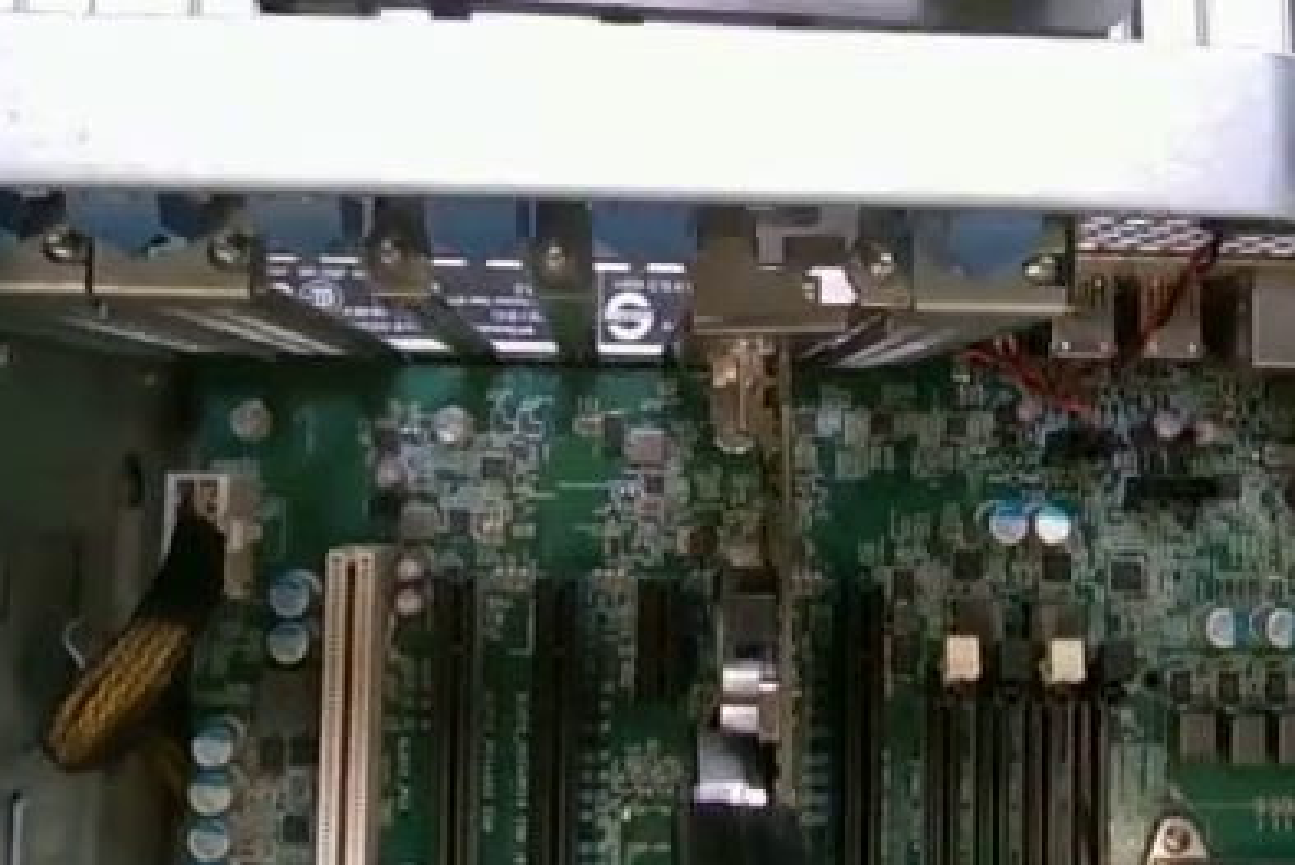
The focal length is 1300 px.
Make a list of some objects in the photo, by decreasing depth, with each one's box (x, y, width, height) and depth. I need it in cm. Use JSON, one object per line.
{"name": "blue capacitor", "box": [986, 500, 46, 49], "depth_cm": 26.3}
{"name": "blue capacitor", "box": [266, 569, 53, 53], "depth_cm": 26.1}
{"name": "black yellow cable bundle", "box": [43, 507, 181, 266], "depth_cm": 19.7}

